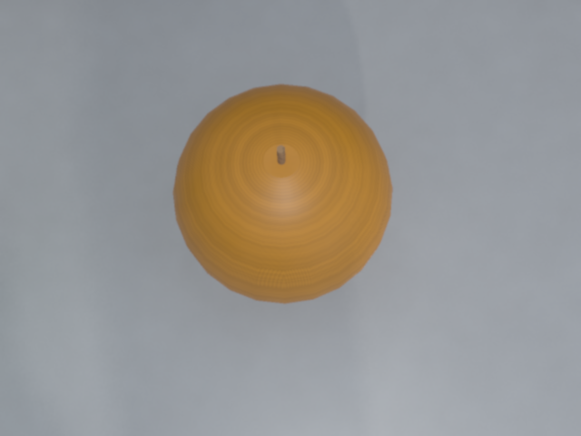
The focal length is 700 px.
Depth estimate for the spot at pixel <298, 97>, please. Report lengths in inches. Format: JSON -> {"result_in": 9.0}
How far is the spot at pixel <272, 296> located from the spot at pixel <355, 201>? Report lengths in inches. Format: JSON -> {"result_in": 1.7}
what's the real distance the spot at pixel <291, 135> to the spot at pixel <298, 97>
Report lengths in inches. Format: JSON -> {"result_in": 0.7}
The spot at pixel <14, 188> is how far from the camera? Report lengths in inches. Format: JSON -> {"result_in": 11.4}
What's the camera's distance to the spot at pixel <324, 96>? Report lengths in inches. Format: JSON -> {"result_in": 9.3}
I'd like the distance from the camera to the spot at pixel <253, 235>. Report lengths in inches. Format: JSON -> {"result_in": 8.5}
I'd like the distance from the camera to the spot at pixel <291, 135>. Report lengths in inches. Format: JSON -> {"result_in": 8.6}
